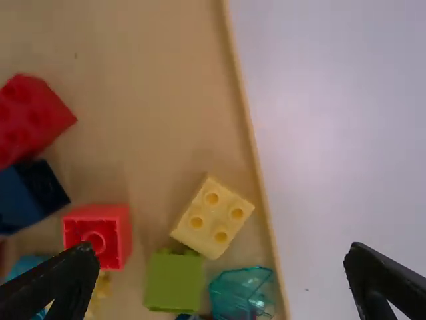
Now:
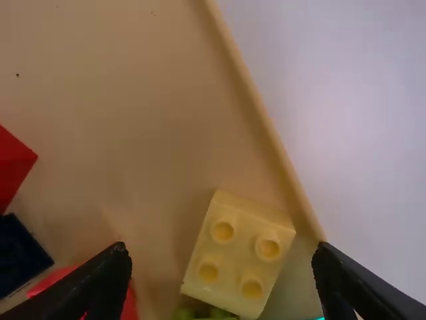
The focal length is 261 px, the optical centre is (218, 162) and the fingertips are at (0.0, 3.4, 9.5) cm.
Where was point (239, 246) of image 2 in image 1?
[219, 209]
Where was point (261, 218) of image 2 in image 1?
[237, 195]
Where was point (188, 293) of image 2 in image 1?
[174, 236]
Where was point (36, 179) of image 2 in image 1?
[71, 136]
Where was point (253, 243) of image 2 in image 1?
[228, 208]
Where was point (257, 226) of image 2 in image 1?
[234, 199]
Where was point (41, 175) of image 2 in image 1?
[76, 134]
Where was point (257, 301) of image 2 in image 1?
[221, 245]
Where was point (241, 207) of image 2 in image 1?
[226, 186]
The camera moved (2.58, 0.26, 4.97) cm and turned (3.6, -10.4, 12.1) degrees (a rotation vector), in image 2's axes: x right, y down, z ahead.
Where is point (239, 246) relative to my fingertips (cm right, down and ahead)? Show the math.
In image 1: (219, 209)
Lens distortion: small
Corrected for the turn = (219, 209) rotated by (-3.6, 10.4, -12.1) degrees = (279, 221)
Disparity in x = 279 - 239 = 40 px
Pixels from centre = 279 - 218 = 61 px
Depth = (focal length · move right - pixels from centre · move ahead) / disparity = (261 · 2.58 - 61 · 4.97) / 40 = (673.38 - 303.17) / 40 = 370.21 / 40 = 9.3 cm
Right of the camera = (x - centre x) · depth / focal length = (239 - 218) · 9.3 / 261 = 0.7 cm
Down from the camera = (y - centre y) · depth / focal length = (246 - 162) · 9.3 / 261 = 3.0 cm
Offset = (right, down, depth) - fingertips = (0.7, 3.0, 9.3) - (0.0, 3.4, 9.5) = (0.7, -0.4, -0.2) cm
If I closed now, would that point be between the fingertips? yes
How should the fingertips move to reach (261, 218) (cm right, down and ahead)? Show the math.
In image 1: (237, 195)
Lens distortion: small
Corrected for the turn = (237, 195) rotated by (-3.6, 10.4, -12.1) degrees = (295, 203)
Disparity in x = 295 - 261 = 34 px
Pixels from centre = 295 - 218 = 77 px
Depth = (focal length · move right - pixels from centre · move ahead) / disparity = (261 · 2.58 - 77 · 4.97) / 34 = (673.38 - 382.69) / 34 = 290.69 / 34 = 8.5 cm
Right of the camera = (x - centre x) · depth / focal length = (261 - 218) · 8.5 / 261 = 1.4 cm
Down from the camera = (y - centre y) · depth / focal length = (218 - 162) · 8.5 / 261 = 1.8 cm
Offset = (right, down, depth) - fingertips = (1.4, 1.8, 8.5) - (0.0, 3.4, 9.5) = (1.4, -1.6, -1.0) cm
If I closed now, would that point be between the fingertips? no
